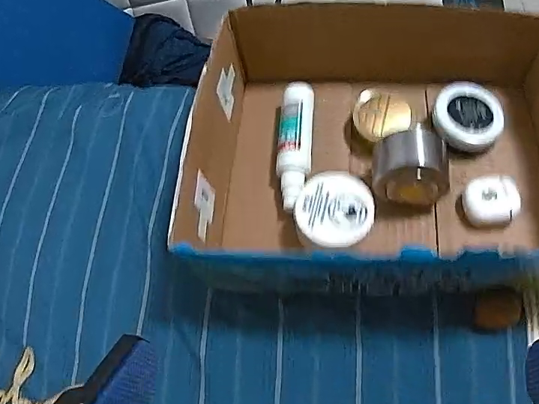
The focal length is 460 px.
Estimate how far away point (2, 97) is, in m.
0.488
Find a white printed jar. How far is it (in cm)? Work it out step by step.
Location: (334, 210)
Opposite edges: (294, 209), (374, 209)
Size in the image = 374 - 294 = 80 px
Actual size ≈ 6.8 cm
Distance = focal length × actual size / size in the image = 460 × 6.8 / 80 = 39.1 cm
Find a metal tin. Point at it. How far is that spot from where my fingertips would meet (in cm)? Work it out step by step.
Where the fingertips would meet: at (337, 323), depth ≈ 13.1 cm
Metal tin: at (408, 165), depth ≈ 38.2 cm
Forward = object depth - fingertip depth = 38.2 - 13.1 = 25.1 cm
Right of the fingertips ≈ 5.9 cm
Down from the fingertips ≈ -6.8 cm
Total distance = √(forward² + right² + down²) = √(25.1² + 5.9² + (-6.8)²) = 26.7 cm
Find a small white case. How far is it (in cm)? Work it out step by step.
Location: (492, 202)
Opposite edges: (489, 175), (493, 228)
Size in the image = √((493 - 489)² + (228 - 175)²) = 53 px
Actual size ≈ 5.1 cm
Distance = focal length × actual size / size in the image = 460 × 5.1 / 53 = 44.3 cm
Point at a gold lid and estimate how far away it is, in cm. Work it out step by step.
Location: (383, 114)
Opposite edges: (353, 125), (406, 99)
Size in the image = √((406 - 353)² + (125 - 99)²) = 59 px
Actual size ≈ 6.2 cm
Distance = focal length × actual size / size in the image = 460 × 6.2 / 59 = 48.3 cm
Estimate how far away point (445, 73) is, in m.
0.489
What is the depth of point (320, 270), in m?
0.334
